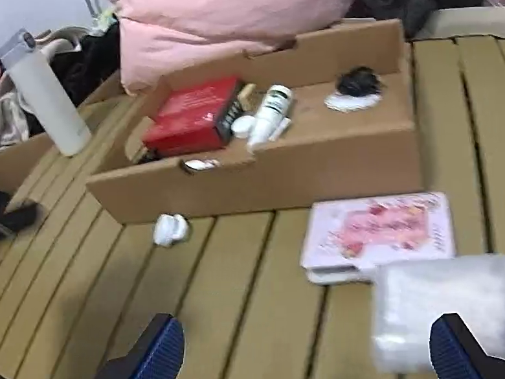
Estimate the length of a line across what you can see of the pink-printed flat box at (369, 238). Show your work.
True size ~ 10.5 cm
Edge pixels: (304, 245), (452, 230)
Size in the image = sqrt((452 - 304)**2 + (245 - 230)**2) = 149 px
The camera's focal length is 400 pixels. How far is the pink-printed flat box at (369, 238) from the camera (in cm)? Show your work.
Depth = focal length * true size / size in the image = 400 * 10.5 / 149 = 28.2 cm
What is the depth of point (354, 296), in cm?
26.7
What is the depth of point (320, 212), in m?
0.309
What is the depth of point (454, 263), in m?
0.221
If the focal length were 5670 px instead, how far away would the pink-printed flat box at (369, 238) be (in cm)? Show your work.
Depth = focal length * true size / size in the image = 5670 * 10.5 / 149 = 399.6 cm
